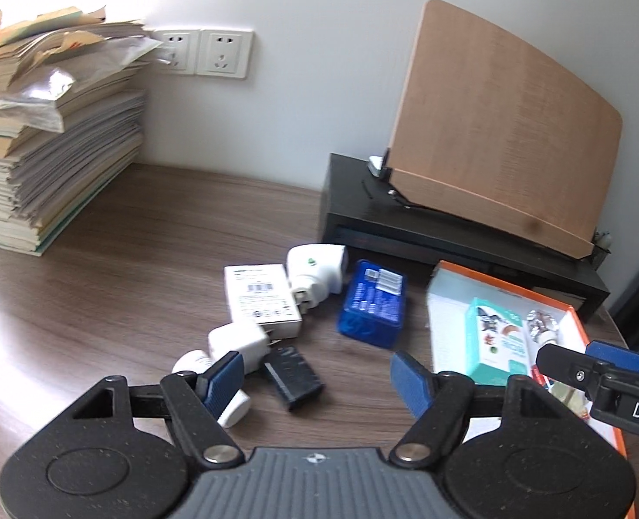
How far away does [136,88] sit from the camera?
441mm

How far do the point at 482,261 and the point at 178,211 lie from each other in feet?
1.342

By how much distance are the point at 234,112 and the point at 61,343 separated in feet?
1.378

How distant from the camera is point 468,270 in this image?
0.363 m

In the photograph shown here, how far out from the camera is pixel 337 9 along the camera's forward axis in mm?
378

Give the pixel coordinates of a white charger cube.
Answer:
(237, 345)

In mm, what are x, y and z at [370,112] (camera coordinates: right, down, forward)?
(80, -233, 474)

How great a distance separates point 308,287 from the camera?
0.992 ft

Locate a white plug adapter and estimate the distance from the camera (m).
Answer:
(316, 264), 0.315 m

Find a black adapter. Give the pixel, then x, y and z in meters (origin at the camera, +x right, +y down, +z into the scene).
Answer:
[294, 379], at (-0.020, 0.093, 0.240)

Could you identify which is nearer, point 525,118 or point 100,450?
point 100,450

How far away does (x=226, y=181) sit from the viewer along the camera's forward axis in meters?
0.515

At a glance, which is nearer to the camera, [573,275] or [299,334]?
[299,334]

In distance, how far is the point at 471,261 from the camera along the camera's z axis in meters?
0.370

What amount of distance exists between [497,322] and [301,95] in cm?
42.3

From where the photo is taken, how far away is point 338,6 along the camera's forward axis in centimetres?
37.4

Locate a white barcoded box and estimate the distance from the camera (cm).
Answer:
(263, 299), 29.2 cm

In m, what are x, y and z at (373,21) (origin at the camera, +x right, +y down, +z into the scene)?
(0.080, -0.359, 0.385)

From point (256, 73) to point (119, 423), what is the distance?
0.509 meters

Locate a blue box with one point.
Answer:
(374, 305)

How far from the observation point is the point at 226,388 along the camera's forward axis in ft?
0.358

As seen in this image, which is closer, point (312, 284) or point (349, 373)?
point (349, 373)
